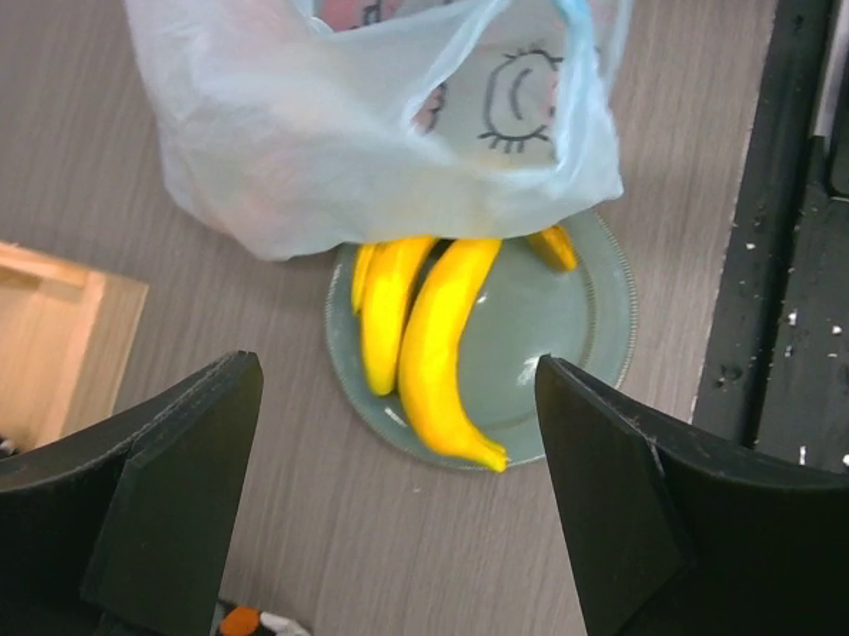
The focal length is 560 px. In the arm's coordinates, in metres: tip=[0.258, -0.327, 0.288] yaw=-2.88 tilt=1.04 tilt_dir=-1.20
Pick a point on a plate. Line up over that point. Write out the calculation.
Plate: at (532, 311)
Spot straight below the gripper: (458, 375)
Error right in the image: about 0.050 m
Error up in the image: about 0.047 m
Image right, in the arm's axes = (cos(yaw), sin(yaw)) = (cos(-2.88), sin(-2.88)) = (-0.966, -0.259)
Image up, in the arm's axes = (-sin(yaw), cos(yaw)) = (0.259, -0.966)
Move = error right * image right + error up * image up = 0.050 * (-0.966, -0.259) + 0.047 * (0.259, -0.966) = (-0.036, -0.058) m
New position = tip + move = (0.258, -0.327) + (-0.036, -0.058) = (0.222, -0.385) m
Length of the move = sqrt((-0.036)^2 + (-0.058)^2) = 0.068 m
Lined up before moving (within 0.02 m)? 0.068 >= 0.02, so no
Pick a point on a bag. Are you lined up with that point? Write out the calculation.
Bag: at (451, 119)
Spot straight below the gripper: (458, 375)
Error right in the image: about 0.003 m
Error up in the image: about 0.140 m
Image right, in the arm's axes = (cos(yaw), sin(yaw)) = (cos(-2.88), sin(-2.88)) = (-0.966, -0.259)
Image up, in the arm's axes = (-sin(yaw), cos(yaw)) = (0.259, -0.966)
Move = error right * image right + error up * image up = 0.003 * (-0.966, -0.259) + 0.140 * (0.259, -0.966) = (0.033, -0.136) m
New position = tip + move = (0.258, -0.327) + (0.033, -0.136) = (0.291, -0.463) m
Length of the move = sqrt(0.033^2 + (-0.136)^2) = 0.140 m
Lined up (within 0.02 m)? 0.140 >= 0.02, so no
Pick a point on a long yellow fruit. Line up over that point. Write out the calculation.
Long yellow fruit: at (428, 364)
Spot straight below the gripper: (458, 375)
Error right in the image: about -0.017 m
Error up in the image: about 0.008 m
Image right, in the arm's axes = (cos(yaw), sin(yaw)) = (cos(-2.88), sin(-2.88)) = (-0.966, -0.259)
Image up, in the arm's axes = (-sin(yaw), cos(yaw)) = (0.259, -0.966)
Move = error right * image right + error up * image up = -0.017 * (-0.966, -0.259) + 0.008 * (0.259, -0.966) = (0.018, -0.003) m
New position = tip + move = (0.258, -0.327) + (0.018, -0.003) = (0.276, -0.330) m
Length of the move = sqrt(0.018^2 + (-0.003)^2) = 0.018 m
Lined up before moving (within 0.02 m)? 0.018 < 0.02, so yes
